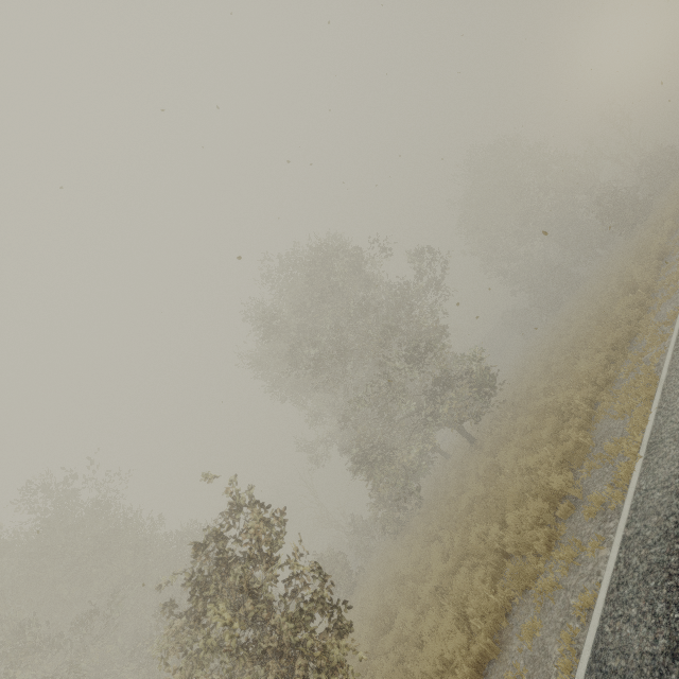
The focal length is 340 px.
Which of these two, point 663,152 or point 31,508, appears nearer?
point 31,508

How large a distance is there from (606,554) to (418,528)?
14087 millimetres

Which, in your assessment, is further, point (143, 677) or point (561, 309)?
point (561, 309)

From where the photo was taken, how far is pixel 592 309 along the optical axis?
1875 centimetres

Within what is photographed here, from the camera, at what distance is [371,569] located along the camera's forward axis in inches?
870

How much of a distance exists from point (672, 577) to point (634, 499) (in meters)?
1.72

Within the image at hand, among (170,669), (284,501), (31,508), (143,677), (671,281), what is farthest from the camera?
(284,501)

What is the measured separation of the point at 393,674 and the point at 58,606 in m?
16.1

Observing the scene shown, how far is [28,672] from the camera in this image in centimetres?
1038

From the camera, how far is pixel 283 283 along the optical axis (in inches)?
988

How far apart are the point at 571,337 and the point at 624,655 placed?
60.6 feet

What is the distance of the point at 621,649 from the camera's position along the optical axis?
11.6ft

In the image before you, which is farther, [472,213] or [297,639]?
[472,213]

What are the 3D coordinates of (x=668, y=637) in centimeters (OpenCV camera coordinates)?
(309, 279, 319)

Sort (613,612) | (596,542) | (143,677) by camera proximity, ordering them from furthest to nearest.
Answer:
(143,677)
(596,542)
(613,612)

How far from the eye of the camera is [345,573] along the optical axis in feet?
77.3

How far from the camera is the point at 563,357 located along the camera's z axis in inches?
640

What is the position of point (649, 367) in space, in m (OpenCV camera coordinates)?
(7.31, 0.66, 8.00)

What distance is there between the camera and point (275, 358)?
23.5m

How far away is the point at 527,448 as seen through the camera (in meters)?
11.2
